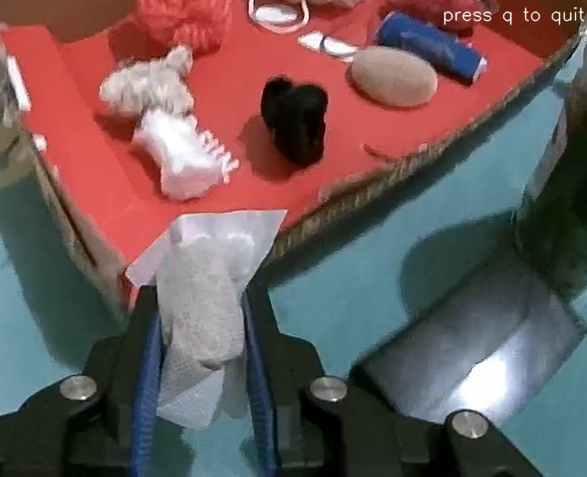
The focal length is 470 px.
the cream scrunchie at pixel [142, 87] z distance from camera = 216 millimetres
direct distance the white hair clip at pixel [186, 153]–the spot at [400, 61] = 151 millimetres
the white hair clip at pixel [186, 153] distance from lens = 211 millimetres
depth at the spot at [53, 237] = 212 millimetres
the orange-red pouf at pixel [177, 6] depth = 259 millimetres
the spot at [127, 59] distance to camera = 294 millimetres
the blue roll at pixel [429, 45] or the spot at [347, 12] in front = the blue roll at pixel [429, 45]
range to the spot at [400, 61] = 273 millimetres
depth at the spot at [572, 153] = 153 millimetres
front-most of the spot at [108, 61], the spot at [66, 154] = the spot at [66, 154]
